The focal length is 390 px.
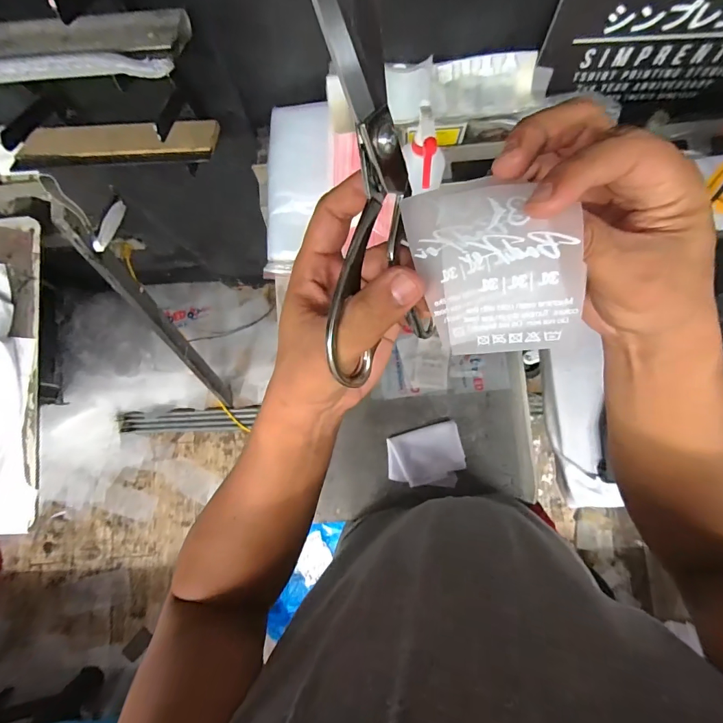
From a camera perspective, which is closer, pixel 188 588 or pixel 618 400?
pixel 618 400

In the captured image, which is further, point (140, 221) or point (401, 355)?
point (140, 221)

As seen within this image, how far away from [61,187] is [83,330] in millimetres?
1034

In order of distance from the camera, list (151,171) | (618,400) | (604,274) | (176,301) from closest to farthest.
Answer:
1. (604,274)
2. (618,400)
3. (151,171)
4. (176,301)

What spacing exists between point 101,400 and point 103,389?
0.048 meters

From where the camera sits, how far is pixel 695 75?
63.9 cm

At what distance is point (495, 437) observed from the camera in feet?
2.113

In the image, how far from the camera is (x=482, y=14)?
56.5cm

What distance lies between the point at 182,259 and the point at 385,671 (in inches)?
56.04

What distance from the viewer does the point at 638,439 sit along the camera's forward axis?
0.902 feet

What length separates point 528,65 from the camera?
62.3 centimetres

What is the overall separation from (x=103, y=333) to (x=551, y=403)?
5.233 ft

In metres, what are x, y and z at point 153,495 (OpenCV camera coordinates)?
(-0.782, 0.504, 1.472)

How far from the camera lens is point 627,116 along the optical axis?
27.68 inches

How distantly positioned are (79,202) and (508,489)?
0.858 metres

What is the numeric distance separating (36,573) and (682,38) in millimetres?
2266

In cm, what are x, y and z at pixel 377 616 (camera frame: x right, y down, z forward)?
(1.1, 17.8, 27.4)

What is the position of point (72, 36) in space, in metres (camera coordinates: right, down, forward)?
(-0.336, -0.377, 0.455)

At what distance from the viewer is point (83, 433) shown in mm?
1492

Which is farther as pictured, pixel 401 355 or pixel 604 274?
pixel 401 355

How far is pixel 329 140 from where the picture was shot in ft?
2.154

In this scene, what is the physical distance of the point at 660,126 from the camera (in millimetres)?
647

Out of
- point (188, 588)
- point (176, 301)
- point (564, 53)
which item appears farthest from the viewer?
point (176, 301)
